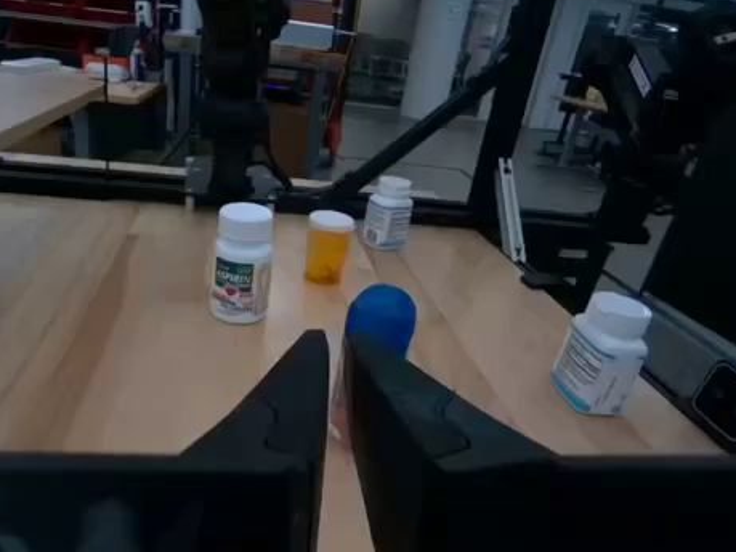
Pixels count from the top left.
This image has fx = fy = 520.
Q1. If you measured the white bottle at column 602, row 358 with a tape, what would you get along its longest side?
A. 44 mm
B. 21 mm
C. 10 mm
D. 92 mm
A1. D

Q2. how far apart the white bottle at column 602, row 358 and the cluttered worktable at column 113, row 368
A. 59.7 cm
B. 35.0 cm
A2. B

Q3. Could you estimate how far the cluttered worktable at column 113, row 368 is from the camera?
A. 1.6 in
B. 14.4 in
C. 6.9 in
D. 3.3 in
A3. B

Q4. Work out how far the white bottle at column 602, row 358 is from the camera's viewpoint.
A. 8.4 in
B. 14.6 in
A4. B

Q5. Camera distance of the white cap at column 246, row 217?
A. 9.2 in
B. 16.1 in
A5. B

